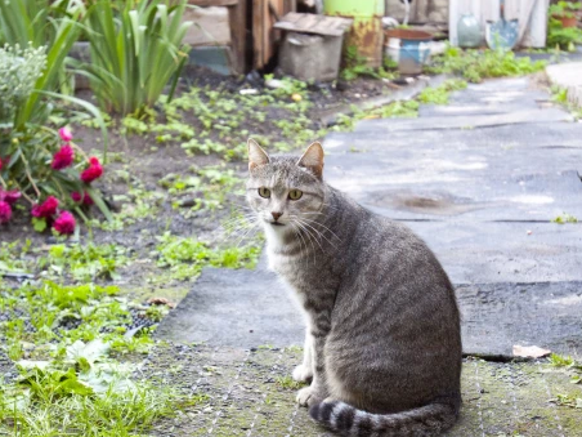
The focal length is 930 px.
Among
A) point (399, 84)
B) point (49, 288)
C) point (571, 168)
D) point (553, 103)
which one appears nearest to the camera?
point (49, 288)

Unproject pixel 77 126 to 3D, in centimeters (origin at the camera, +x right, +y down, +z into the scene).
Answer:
(-163, -70, 710)

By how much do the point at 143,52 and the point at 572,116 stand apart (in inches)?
147

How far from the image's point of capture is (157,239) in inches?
208

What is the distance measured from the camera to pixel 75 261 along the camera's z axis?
4.91m

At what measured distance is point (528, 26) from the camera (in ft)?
41.3

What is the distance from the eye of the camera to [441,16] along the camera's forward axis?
13.9m

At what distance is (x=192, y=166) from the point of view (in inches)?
261

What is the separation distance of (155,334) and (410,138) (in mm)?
4412

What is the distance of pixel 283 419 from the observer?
3.02 metres

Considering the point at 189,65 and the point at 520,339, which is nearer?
the point at 520,339

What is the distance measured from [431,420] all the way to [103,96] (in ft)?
16.6

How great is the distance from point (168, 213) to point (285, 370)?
2.54 meters

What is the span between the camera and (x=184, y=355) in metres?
3.53

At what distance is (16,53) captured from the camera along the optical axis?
5783 mm

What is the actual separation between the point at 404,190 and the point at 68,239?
221 centimetres

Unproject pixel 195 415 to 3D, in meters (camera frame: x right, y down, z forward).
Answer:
(-0.31, 0.64, 3.03)

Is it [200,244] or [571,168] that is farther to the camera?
[571,168]

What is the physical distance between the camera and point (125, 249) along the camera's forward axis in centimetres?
513

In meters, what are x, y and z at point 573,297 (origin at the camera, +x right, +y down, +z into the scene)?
(1.21, 0.34, 3.96)

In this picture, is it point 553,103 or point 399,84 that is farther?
point 399,84

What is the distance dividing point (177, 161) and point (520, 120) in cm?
318

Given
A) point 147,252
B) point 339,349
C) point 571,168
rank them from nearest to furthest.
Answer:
point 339,349 < point 147,252 < point 571,168
